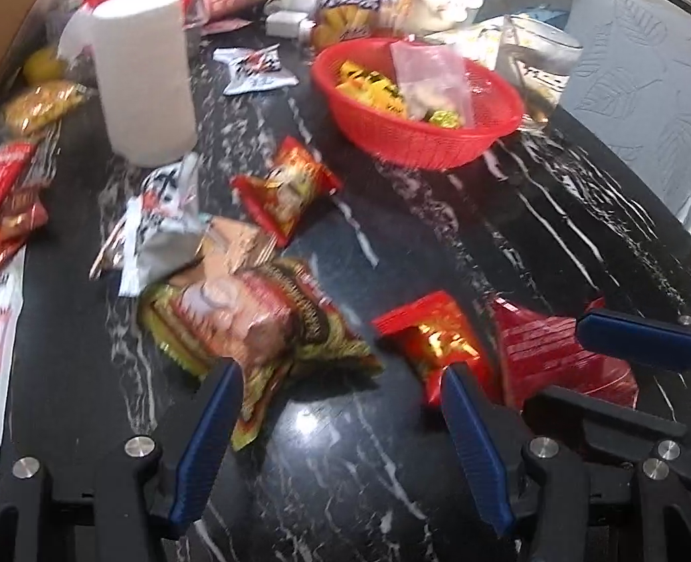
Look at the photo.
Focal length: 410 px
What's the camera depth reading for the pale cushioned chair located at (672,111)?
About 18.5 inches
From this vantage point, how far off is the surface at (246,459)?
About 6.9 inches
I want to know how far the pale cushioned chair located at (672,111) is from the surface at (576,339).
About 24.6 inches
